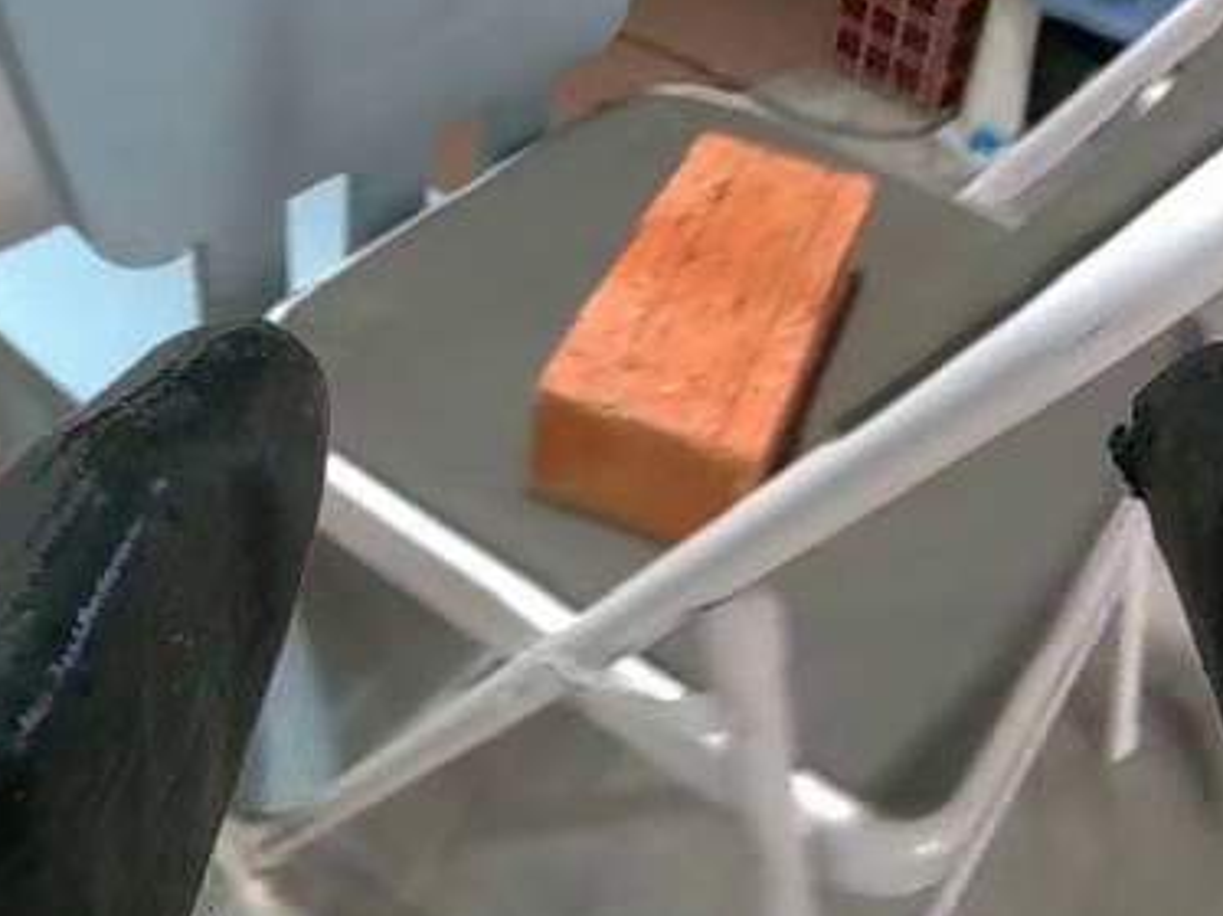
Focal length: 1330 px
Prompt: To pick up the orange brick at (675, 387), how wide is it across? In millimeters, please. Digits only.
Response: 98

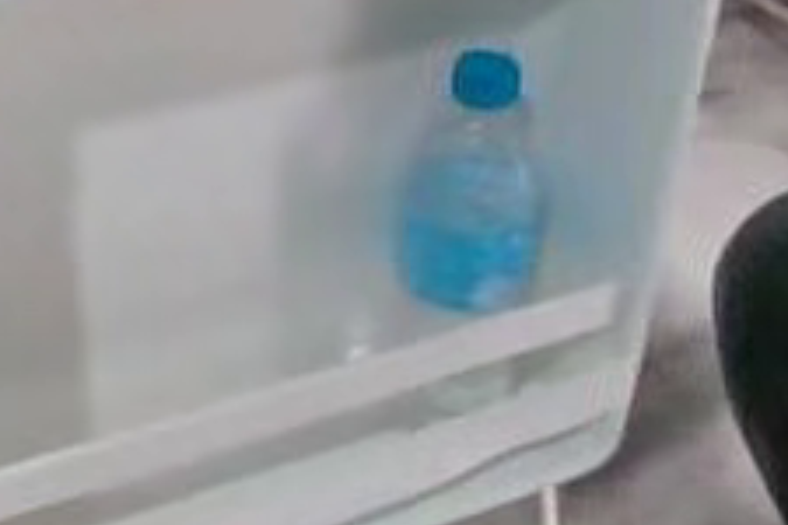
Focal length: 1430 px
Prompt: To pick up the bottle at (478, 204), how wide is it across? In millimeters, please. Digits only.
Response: 65

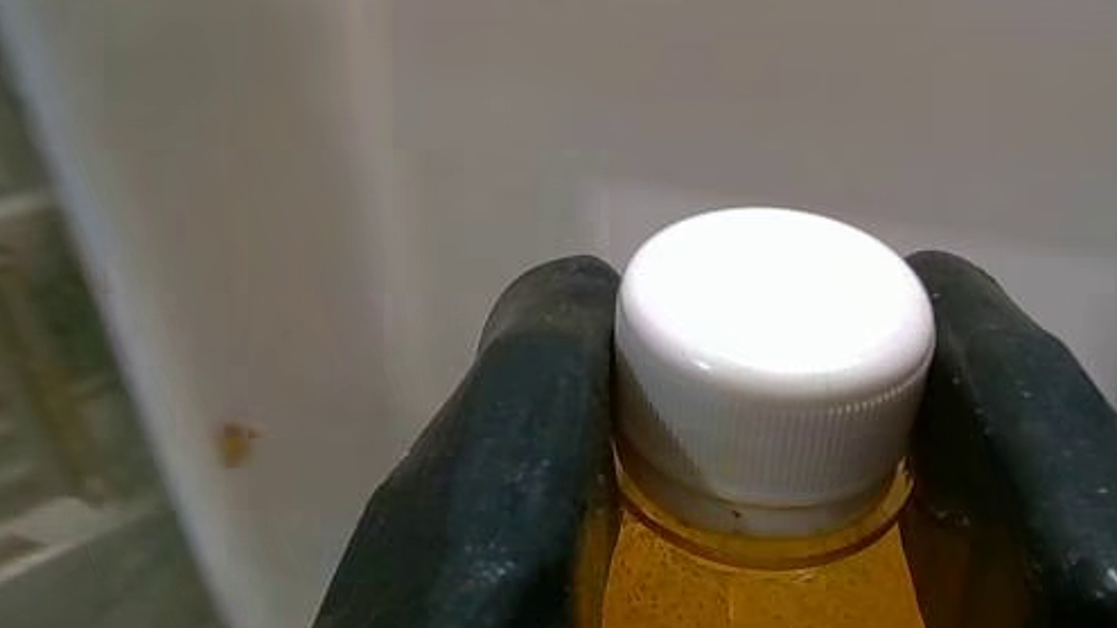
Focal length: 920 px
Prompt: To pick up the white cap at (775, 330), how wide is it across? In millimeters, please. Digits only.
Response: 25

